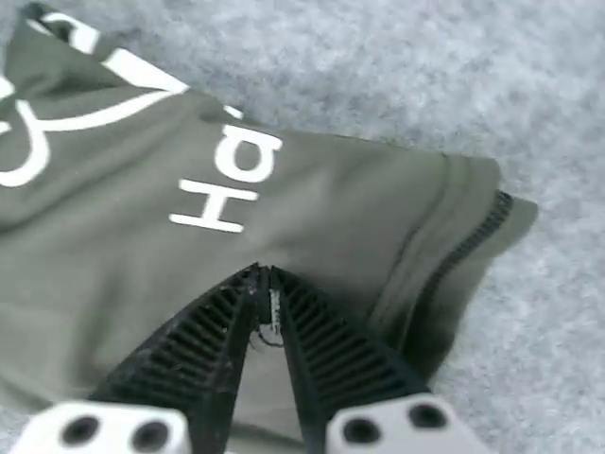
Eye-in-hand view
Which would the camera see as farther away: the spot at pixel column 399, row 323 or the spot at pixel column 375, row 162? Reply in plain English. Answer: the spot at pixel column 399, row 323
Which one is farther, camera-wise: the spot at pixel column 317, row 49 or the spot at pixel column 215, row 401? Reply in plain English. Answer: It would be the spot at pixel column 317, row 49.
Of the spot at pixel column 409, row 158 and the spot at pixel column 545, row 356, which one is farther from the camera? Reply in plain English. Answer: The spot at pixel column 545, row 356 is deeper.
How far off is the spot at pixel column 276, row 58 from whoever took this picture? (in cm) Reply in plain English. Answer: Its depth is about 13.3 cm.
What is the Euclidean distance between the spot at pixel column 375, row 162 and the spot at pixel column 215, row 401? (in cm) Reply in plain English. Answer: 8.7 cm
